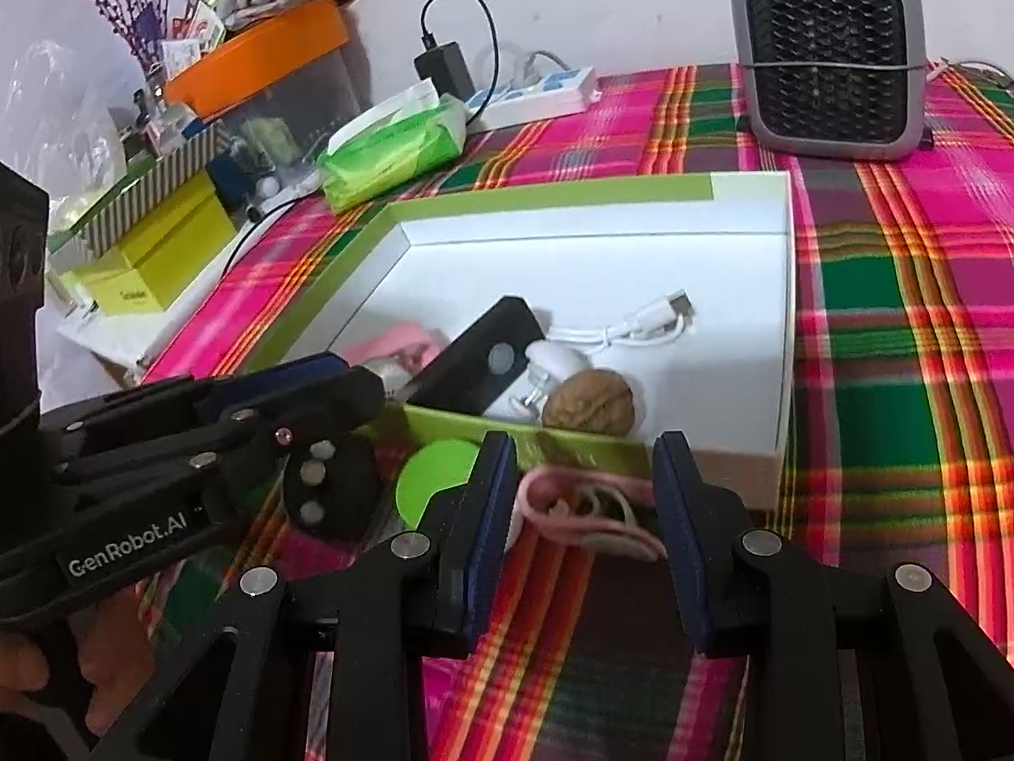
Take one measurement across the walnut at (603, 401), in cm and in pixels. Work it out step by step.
True size ≈ 2.8 cm
Edges: (550, 396), (633, 404)
Size in the image = √((633 - 550)² + (404 - 396)²) = 83 px
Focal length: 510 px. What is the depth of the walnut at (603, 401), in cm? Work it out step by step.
Distance = focal length × true size / size in the image = 510 × 2.8 / 83 = 17.2 cm
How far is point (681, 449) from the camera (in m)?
0.110
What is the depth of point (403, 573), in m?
0.069
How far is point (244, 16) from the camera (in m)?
0.429
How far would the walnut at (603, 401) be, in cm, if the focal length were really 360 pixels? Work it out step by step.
Distance = focal length × true size / size in the image = 360 × 2.8 / 83 = 12.1 cm
